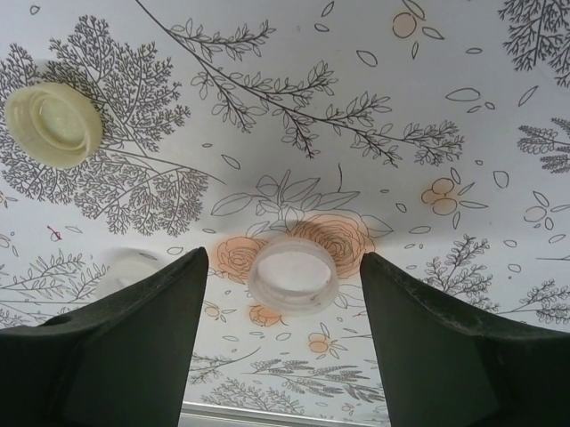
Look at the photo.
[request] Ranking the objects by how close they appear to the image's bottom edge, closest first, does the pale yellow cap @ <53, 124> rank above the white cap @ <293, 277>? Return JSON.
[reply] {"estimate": "no"}
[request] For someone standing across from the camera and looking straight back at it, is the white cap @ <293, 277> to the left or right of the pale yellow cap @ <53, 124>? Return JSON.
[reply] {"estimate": "left"}
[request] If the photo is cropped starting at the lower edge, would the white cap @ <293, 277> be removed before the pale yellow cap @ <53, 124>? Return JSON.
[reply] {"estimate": "yes"}
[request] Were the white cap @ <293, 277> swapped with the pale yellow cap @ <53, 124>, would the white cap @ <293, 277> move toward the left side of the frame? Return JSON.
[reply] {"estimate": "yes"}
